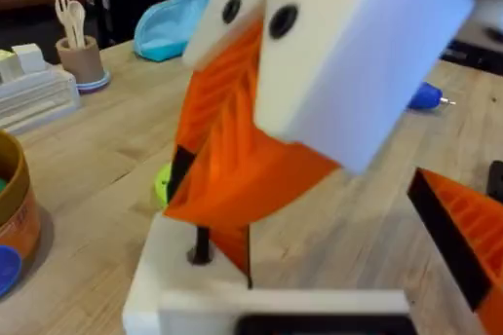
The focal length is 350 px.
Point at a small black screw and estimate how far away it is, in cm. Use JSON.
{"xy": [285, 17], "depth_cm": 10.6}
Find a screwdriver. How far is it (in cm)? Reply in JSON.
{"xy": [428, 98], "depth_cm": 58.7}
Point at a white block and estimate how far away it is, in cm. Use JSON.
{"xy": [27, 51], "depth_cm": 47.8}
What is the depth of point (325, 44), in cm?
9.0
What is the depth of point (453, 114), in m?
0.619
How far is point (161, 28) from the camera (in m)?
0.668
